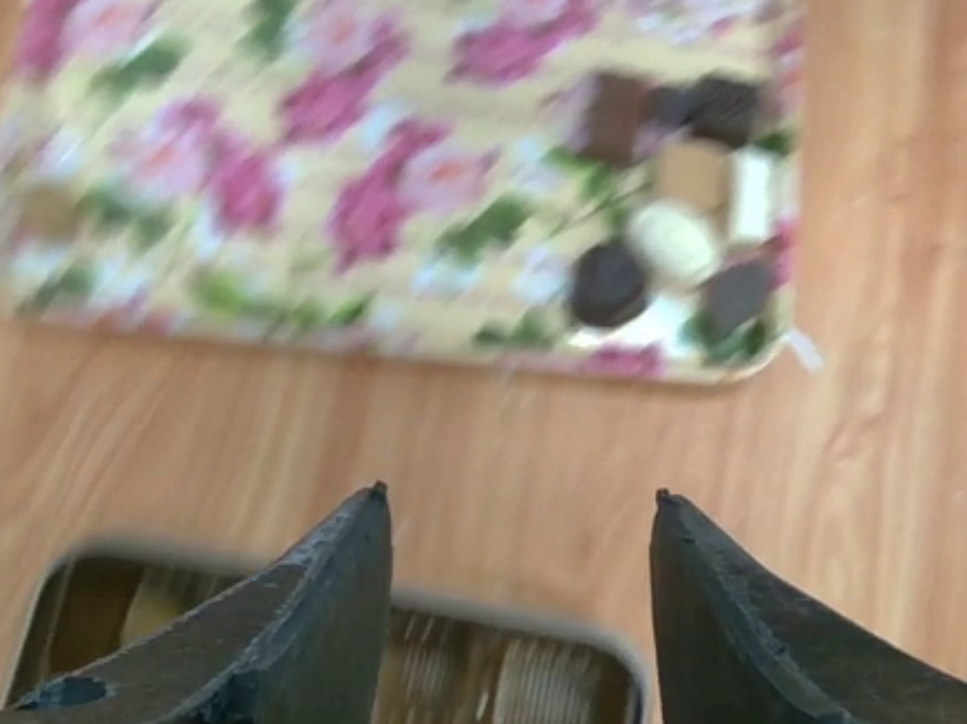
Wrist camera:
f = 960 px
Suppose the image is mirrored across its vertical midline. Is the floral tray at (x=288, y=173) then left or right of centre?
right
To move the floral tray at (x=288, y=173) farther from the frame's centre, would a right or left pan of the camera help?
right
